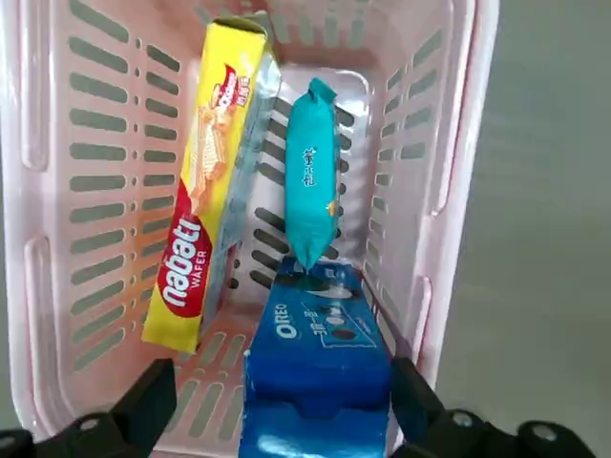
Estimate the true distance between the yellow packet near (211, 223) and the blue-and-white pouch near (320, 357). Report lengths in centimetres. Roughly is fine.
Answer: 11 cm.
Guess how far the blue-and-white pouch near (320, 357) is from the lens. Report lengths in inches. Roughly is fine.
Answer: 6 in.
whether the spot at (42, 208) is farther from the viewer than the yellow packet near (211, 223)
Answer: No.
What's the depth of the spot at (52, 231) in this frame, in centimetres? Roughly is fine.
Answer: 18 cm.
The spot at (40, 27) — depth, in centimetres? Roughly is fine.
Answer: 16 cm.
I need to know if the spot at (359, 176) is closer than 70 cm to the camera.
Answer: Yes.
